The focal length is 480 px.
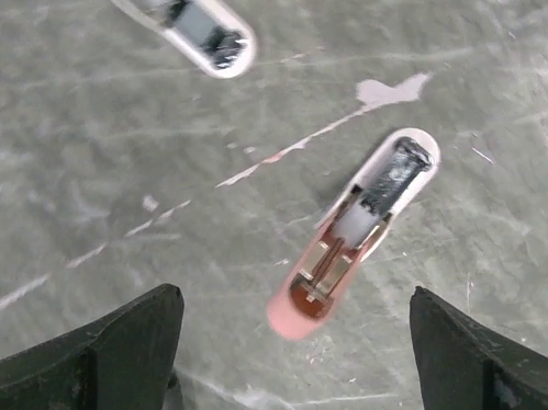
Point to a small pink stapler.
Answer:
(349, 234)

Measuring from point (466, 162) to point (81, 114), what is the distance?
0.19 metres

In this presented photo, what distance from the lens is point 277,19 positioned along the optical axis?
222 mm

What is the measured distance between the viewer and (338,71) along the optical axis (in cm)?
22.1

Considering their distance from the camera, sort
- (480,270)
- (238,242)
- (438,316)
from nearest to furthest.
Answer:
(438,316) → (480,270) → (238,242)

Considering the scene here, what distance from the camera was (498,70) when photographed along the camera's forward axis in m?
0.21

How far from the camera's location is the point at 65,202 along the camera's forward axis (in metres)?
0.26

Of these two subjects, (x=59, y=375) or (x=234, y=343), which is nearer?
(x=59, y=375)

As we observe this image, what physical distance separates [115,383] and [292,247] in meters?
0.15

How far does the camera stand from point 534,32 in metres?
0.20

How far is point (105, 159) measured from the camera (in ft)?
0.83

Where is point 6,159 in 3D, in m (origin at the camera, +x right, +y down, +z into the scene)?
(-0.142, -0.024, 0.265)

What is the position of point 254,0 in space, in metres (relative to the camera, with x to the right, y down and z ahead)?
(-0.008, -0.093, 0.223)

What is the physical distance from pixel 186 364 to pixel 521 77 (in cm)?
22.7

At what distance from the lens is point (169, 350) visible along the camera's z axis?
0.14 m

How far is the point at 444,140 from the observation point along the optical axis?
217 mm

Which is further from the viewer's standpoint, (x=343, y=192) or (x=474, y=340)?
(x=343, y=192)

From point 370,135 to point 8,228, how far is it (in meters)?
0.20
